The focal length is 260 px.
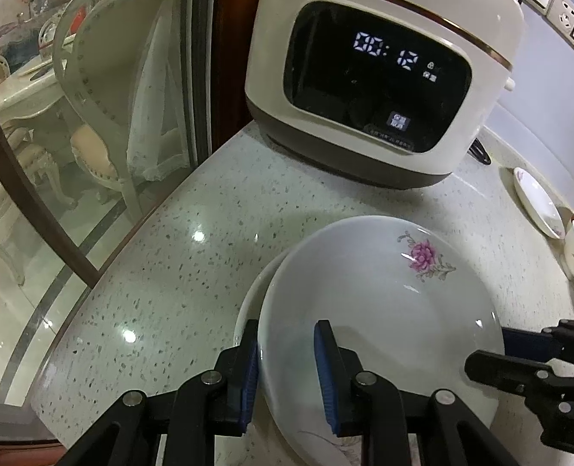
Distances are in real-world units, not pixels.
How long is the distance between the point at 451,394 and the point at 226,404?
69 mm

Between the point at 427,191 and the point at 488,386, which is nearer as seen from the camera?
the point at 488,386

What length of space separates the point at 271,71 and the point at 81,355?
8.00 inches

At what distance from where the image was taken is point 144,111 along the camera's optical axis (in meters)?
0.381

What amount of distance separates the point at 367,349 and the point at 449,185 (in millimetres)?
210

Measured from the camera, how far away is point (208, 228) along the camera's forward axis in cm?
16.1

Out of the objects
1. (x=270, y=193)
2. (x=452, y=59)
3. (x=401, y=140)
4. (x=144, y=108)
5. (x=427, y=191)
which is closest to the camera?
(x=452, y=59)

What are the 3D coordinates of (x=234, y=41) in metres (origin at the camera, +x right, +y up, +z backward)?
(-0.066, 0.245, -0.267)

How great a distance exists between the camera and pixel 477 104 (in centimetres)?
11.5

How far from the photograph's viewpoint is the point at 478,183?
264 mm

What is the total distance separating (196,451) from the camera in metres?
0.043

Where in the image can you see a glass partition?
(54, 135)

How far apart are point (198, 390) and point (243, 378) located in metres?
0.015

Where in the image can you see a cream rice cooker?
(381, 71)

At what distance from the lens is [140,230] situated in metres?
0.152

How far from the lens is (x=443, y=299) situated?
14.5 centimetres

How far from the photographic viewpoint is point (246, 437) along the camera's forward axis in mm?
98

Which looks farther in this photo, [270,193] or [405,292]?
[270,193]

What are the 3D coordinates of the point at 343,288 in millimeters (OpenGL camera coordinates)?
(31, -30, -139)
